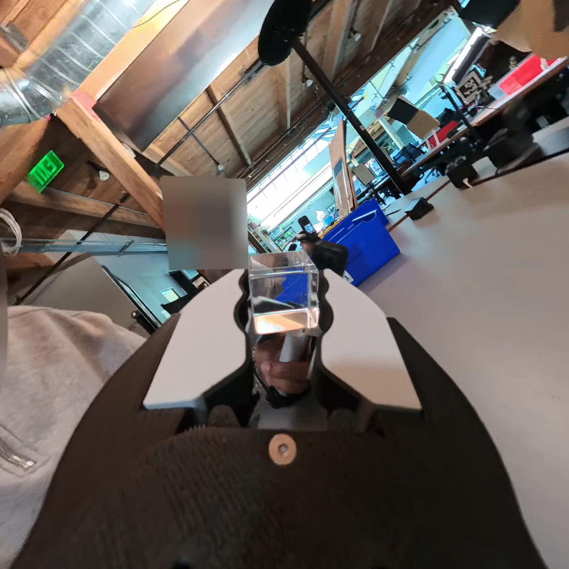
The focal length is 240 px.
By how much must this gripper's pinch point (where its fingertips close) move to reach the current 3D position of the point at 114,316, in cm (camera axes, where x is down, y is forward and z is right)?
(52.0, 373.2, -275.6)

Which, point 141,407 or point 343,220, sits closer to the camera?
point 141,407

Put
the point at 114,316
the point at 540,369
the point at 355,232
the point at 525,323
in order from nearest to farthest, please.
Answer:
the point at 540,369
the point at 525,323
the point at 355,232
the point at 114,316

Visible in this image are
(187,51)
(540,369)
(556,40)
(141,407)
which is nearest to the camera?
(141,407)

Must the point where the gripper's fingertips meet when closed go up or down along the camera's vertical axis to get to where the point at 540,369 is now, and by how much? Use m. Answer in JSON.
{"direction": "down", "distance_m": 0.058}

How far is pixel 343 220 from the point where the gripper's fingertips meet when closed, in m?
0.78

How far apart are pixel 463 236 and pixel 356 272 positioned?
0.20 m

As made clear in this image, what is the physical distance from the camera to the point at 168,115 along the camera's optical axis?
200.2 centimetres

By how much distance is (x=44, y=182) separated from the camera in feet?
7.22

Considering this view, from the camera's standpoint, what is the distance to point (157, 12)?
173.0 centimetres

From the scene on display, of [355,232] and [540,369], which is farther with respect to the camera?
[355,232]

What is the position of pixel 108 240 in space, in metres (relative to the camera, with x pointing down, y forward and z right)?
(-0.781, 4.208, -3.101)

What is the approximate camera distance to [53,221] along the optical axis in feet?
11.18

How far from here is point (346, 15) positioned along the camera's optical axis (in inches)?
145.33

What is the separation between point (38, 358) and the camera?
0.30 meters

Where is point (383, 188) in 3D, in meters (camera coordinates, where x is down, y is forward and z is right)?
(-1.697, 4.199, 1.738)

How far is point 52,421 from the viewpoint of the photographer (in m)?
0.26

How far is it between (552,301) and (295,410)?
10.20 inches

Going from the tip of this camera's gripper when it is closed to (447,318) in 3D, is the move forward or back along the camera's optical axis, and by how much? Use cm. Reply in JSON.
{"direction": "forward", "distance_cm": 9.2}

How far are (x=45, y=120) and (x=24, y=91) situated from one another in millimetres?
521

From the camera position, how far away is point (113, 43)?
1527 millimetres

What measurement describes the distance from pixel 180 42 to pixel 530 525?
9.472 ft

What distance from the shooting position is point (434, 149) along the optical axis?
2229 mm

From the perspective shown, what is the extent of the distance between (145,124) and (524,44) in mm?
2610

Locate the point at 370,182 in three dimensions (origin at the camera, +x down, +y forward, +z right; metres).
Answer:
(-1.772, 4.132, 1.495)

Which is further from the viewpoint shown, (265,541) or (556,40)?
(556,40)

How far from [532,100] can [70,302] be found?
5.55 m
